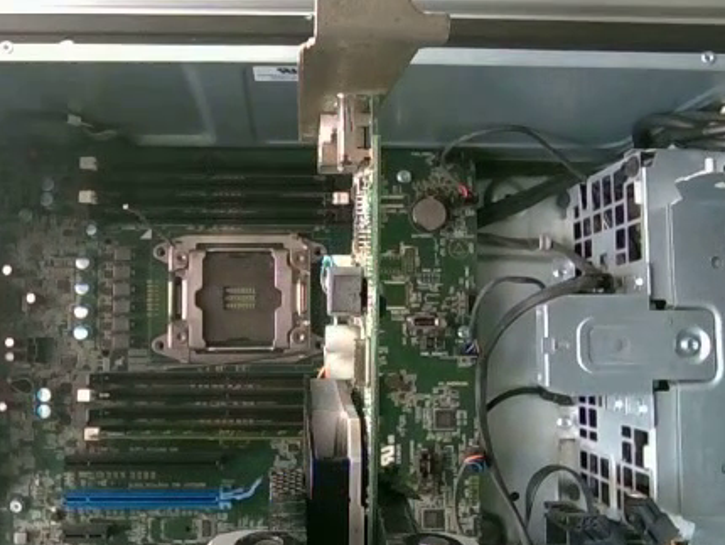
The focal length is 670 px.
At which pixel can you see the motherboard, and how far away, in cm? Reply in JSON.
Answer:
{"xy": [193, 385], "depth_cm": 38.0}

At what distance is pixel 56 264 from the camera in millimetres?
381

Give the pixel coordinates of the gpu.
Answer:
(344, 385)

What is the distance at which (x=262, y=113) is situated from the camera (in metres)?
0.347

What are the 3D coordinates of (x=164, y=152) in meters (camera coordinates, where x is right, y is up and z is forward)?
(-0.119, 0.072, 0.393)

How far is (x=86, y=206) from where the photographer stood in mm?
384

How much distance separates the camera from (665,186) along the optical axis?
341 mm

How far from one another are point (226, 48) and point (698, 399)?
10.71 inches

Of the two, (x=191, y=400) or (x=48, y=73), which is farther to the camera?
(x=191, y=400)

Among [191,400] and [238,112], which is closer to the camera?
[238,112]

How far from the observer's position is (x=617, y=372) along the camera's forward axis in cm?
32.9

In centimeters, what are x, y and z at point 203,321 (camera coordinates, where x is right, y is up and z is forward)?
(-9.3, -2.9, 38.2)

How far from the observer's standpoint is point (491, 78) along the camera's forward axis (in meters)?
0.288

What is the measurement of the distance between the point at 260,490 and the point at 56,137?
9.22 inches

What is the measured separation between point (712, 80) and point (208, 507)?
1.096 feet

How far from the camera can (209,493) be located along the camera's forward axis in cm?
37.1

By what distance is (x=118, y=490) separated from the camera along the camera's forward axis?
0.368 metres

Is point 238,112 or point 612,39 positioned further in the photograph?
point 238,112

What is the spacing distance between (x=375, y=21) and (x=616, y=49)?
0.187 metres
